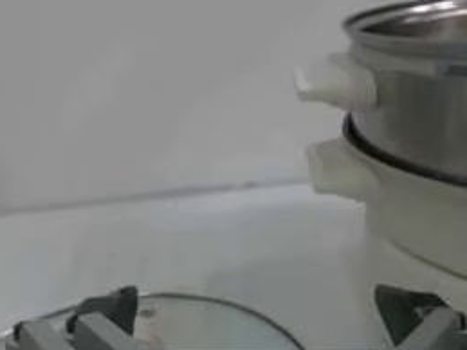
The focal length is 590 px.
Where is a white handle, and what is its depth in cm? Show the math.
Position in the image: (332, 82)
Edge pixels: (294, 81), (374, 81)
Size in the image = 374 - 294 = 80 px
Real size ~ 4.7 cm
Distance from the camera = focal length * real size / size in the image = 590 * 4.7 / 80 = 34.7 cm
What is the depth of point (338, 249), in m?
0.55
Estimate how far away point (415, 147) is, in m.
0.32
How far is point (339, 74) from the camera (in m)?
0.35
